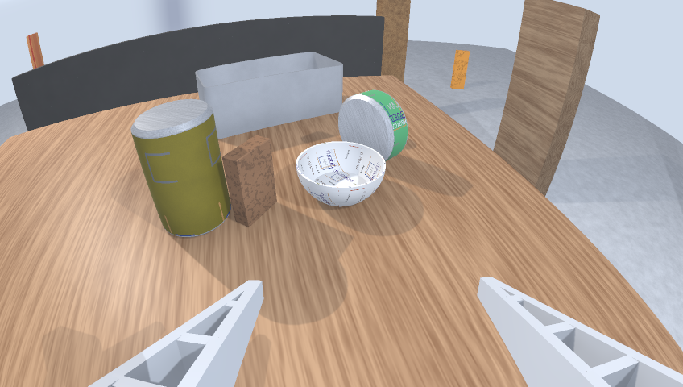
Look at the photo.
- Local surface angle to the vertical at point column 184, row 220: 0 deg
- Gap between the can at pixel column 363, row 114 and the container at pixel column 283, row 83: 0.10 m
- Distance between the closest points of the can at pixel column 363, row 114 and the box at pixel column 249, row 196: 0.12 m
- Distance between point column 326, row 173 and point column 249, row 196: 0.11 m
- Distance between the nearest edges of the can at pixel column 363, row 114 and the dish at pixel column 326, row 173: 0.01 m
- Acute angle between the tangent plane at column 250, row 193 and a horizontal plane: 90 deg
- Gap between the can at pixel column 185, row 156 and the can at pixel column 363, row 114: 0.15 m
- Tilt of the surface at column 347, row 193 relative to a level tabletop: 82 deg
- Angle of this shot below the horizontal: 36 deg
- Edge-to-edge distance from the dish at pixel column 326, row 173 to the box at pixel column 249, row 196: 0.02 m
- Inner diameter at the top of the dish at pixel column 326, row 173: 0.09 m
